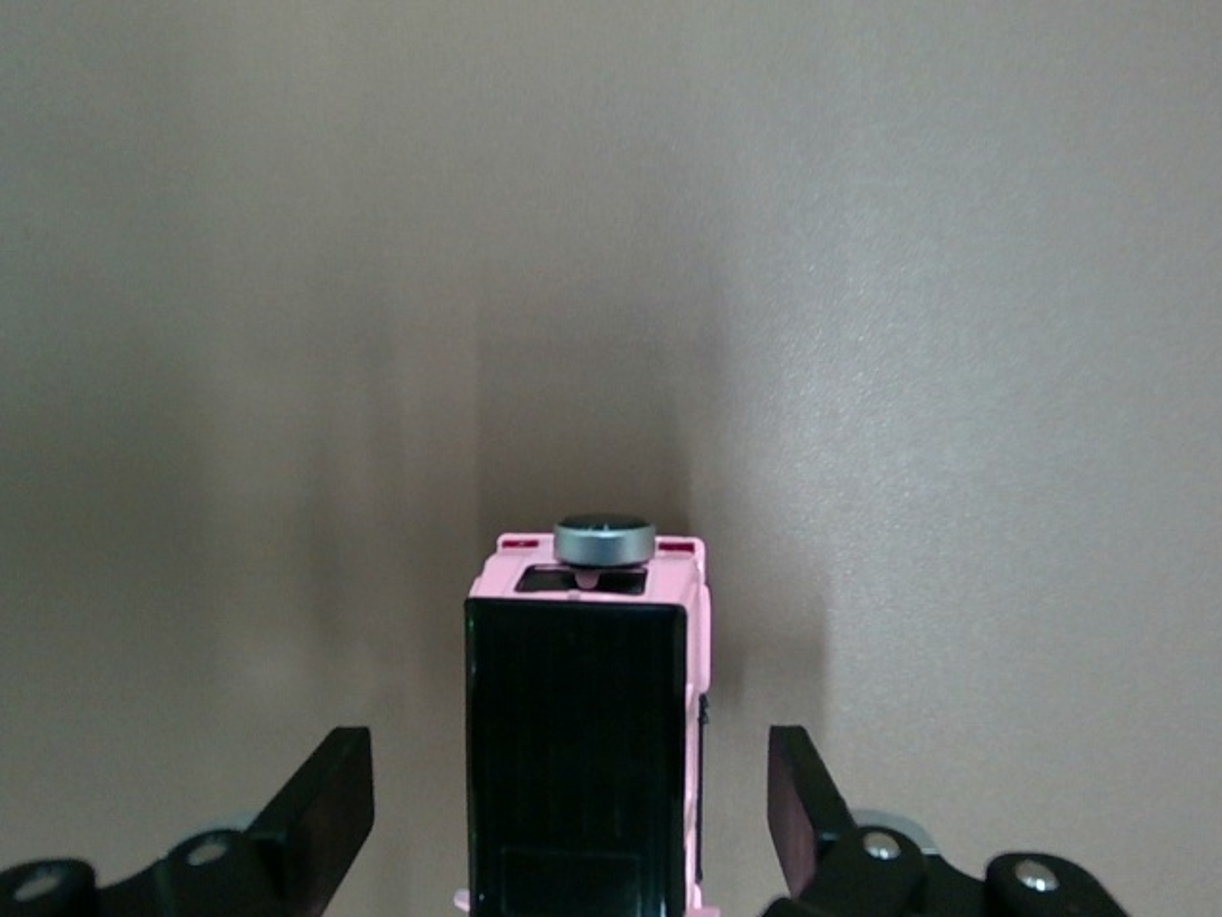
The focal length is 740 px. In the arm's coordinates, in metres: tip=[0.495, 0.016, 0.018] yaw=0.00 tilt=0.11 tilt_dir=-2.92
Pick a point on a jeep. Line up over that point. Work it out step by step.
Jeep: at (583, 746)
Spot straight below the gripper: (570, 746)
Gap right in the image ≈ 0.007 m
Gap up in the image ≈ 0.014 m
Image right, in the arm's axes = (cos(yaw), sin(yaw)) = (cos(0.00), sin(0.00)) = (1.000, 0.000)
Image up, in the arm's axes = (-sin(yaw), cos(yaw)) = (0.000, 1.000)
Move = gap right · image right + gap up · image up = 0.007 · (1.000, 0.000) + 0.014 · (0.000, 1.000) = (0.007, 0.014) m
New position = tip + move = (0.495, 0.016) + (0.007, 0.014) = (0.502, 0.030) m
Distance to move = √(0.007² + 0.014²) = 0.016 m
Lined up to begin with (within 0.02 m)? 0.016 < 0.02, so yes
